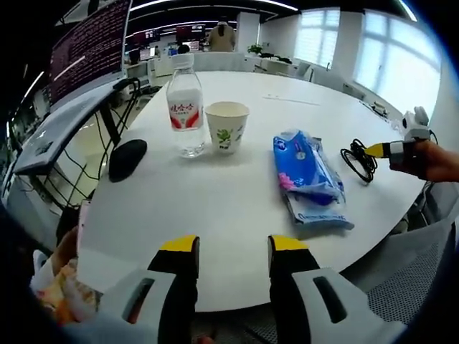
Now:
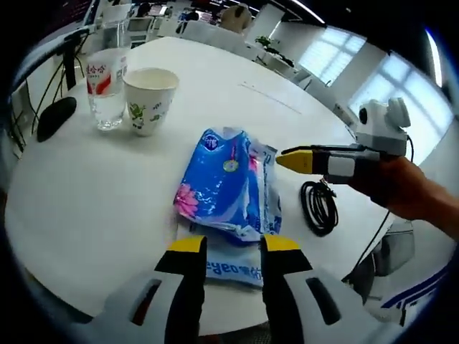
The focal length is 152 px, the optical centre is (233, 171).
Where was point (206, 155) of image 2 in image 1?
[282, 153]
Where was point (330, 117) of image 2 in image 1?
[345, 99]
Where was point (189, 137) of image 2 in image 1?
[263, 146]
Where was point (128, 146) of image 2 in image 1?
[221, 163]
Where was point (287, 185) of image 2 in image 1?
[335, 159]
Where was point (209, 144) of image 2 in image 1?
[280, 146]
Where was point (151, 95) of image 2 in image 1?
[234, 121]
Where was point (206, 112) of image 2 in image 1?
[260, 127]
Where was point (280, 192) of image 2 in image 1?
[333, 166]
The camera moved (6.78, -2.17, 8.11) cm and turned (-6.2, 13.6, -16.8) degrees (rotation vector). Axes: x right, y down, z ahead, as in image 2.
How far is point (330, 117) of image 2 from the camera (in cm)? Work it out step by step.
Same point in image 1: (345, 99)
Lens distortion: too large to triangulate
Depth by eye ≈ 88.1 cm
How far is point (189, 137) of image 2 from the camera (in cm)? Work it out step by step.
Same point in image 1: (263, 146)
Lens distortion: small
With the camera's turn undone = (263, 146) rotated by (6.2, -13.6, 16.8) degrees = (236, 134)
Shift in x = 236 − 189 = 47 px
Pixels from centre = 236 − 233 = 3 px
Depth = (focal length × move right − pixels from centre × move ahead) / shift = (152 × 6.78 − 3 × 8.11) / 47 = (1030.56 − 24.33) / 47 = 1006.23 / 47 = 21.4 cm
